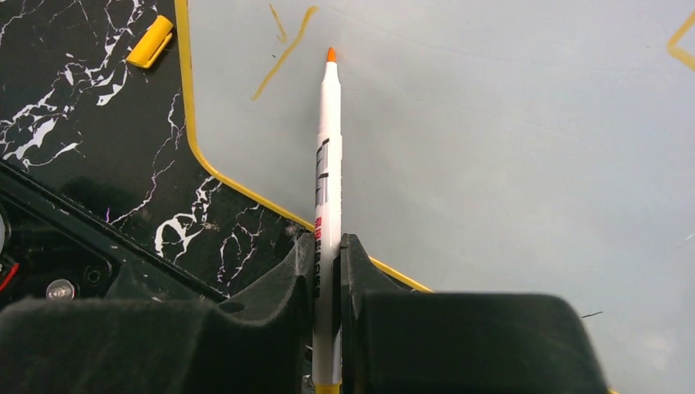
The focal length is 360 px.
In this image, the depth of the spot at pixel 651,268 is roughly 5.9 inches.
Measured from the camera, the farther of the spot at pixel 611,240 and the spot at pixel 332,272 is the spot at pixel 611,240.
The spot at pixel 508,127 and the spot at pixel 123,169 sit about 10.2 inches from each other.
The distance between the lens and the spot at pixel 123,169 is 10.2 inches.
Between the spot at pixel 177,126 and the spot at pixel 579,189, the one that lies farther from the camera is the spot at pixel 177,126.
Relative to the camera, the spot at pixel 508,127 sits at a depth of 5.3 inches.
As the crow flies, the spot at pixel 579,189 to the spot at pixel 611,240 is 1.2 inches.
